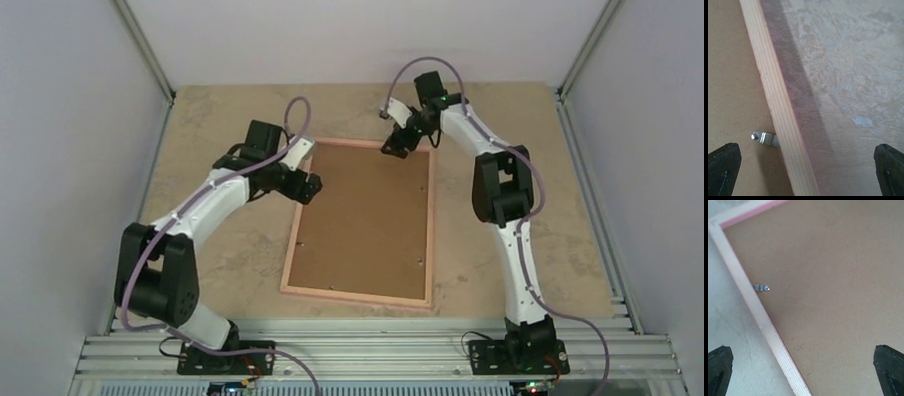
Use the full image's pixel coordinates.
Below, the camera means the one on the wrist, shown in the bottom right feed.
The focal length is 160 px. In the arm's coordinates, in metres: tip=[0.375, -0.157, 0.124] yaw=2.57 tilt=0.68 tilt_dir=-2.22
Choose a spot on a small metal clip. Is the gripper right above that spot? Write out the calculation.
Small metal clip: at (761, 287)
Where the gripper would land: (798, 345)
Gap right in the picture ≈ -0.048 m
Gap up in the picture ≈ 0.073 m
Picture right, in the arm's axes = (cos(yaw), sin(yaw)) = (cos(2.57), sin(2.57)) = (-0.841, 0.541)
Picture up, in the arm's axes = (-sin(yaw), cos(yaw)) = (-0.541, -0.841)
Move = gap right · picture right + gap up · picture up = -0.048 · (-0.841, 0.541) + 0.073 · (-0.541, -0.841) = (0.001, -0.087) m
Target = tip + move = (0.375, -0.157) + (0.001, -0.087) = (0.376, -0.244) m
Distance to move = √(0.001² + (-0.087)²) = 0.087 m
Lined up (within 0.02 m)? 0.087 ≥ 0.02, so no
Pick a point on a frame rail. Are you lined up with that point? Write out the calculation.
Frame rail: at (755, 308)
Where the gripper would land: (798, 345)
Gap right in the picture ≈ -0.052 m
Gap up in the picture ≈ 0.045 m
Picture right, in the arm's axes = (cos(yaw), sin(yaw)) = (cos(2.57), sin(2.57)) = (-0.841, 0.541)
Picture up, in the arm's axes = (-sin(yaw), cos(yaw)) = (-0.541, -0.841)
Move = gap right · picture right + gap up · picture up = -0.052 · (-0.841, 0.541) + 0.045 · (-0.541, -0.841) = (0.019, -0.066) m
Target = tip + move = (0.375, -0.157) + (0.019, -0.066) = (0.394, -0.223) m
Distance to move = √(0.019² + (-0.066)²) = 0.069 m
Lined up (within 0.02 m)? 0.069 ≥ 0.02, so no
